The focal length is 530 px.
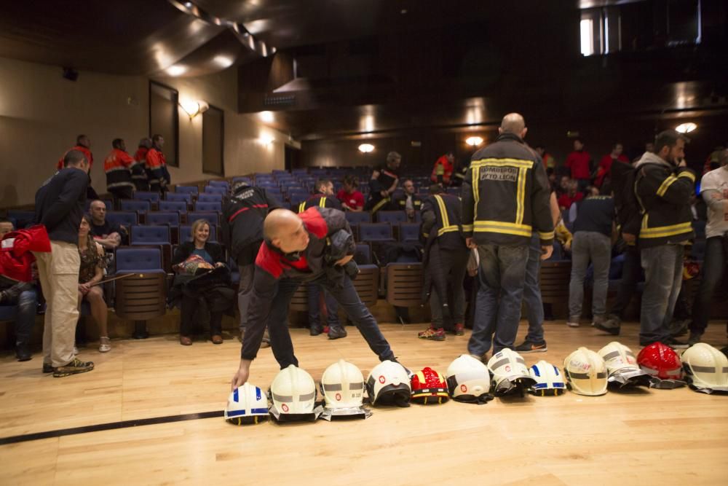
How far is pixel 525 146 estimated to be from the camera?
10.6 feet

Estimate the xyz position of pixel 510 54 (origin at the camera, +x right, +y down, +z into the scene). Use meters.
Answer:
(3.50, -4.49, 12.71)

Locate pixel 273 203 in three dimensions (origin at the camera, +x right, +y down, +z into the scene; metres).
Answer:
(-0.71, -0.31, 4.17)

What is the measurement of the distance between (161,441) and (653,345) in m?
2.54

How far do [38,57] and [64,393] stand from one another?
733cm

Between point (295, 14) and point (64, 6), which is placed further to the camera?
point (295, 14)

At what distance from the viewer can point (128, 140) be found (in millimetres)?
10172

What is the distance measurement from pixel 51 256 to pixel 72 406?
3.47 feet

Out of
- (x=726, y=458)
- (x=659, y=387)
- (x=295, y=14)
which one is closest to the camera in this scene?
(x=726, y=458)

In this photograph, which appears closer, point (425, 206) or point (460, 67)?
point (425, 206)

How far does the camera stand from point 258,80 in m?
13.7

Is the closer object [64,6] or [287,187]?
[64,6]

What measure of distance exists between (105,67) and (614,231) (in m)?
8.67

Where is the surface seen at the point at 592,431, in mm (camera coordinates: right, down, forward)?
(938, 772, 2186)

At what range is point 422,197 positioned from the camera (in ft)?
27.6

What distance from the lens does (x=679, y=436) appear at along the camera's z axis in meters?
2.13

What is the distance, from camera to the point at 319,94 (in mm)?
13273

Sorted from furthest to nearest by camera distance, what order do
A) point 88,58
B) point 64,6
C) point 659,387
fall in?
point 88,58 → point 64,6 → point 659,387

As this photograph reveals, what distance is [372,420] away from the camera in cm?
236

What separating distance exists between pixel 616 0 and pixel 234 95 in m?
9.06

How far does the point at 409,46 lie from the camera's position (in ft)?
43.9

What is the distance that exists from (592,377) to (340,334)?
2245 mm

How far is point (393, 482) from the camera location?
175 centimetres
